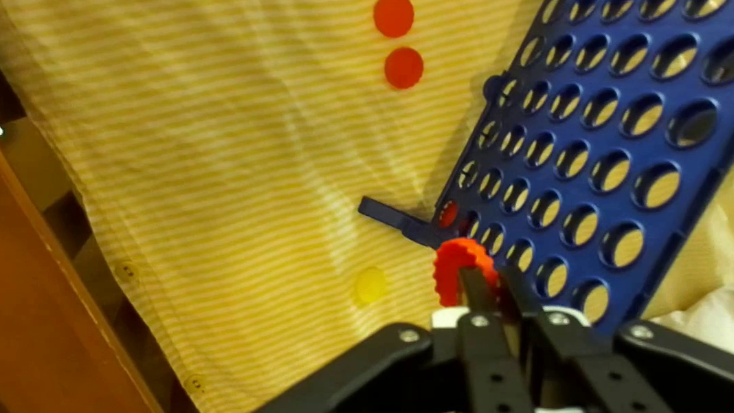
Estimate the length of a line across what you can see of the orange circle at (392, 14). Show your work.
Physical size ≈ 3.2 cm
Opposite edges: (373, 14), (414, 14)
Size in pixels = 414 - 373 = 41 px
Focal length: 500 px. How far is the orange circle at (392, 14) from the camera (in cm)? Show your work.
Depth = focal length · physical size / size in pixels = 500 · 3.2 / 41 = 39.0 cm
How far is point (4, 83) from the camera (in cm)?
35.0
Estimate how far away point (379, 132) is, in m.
0.415
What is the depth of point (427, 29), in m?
0.403
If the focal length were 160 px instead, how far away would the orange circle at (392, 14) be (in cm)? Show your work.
Depth = focal length · physical size / size in pixels = 160 · 3.2 / 41 = 12.5 cm
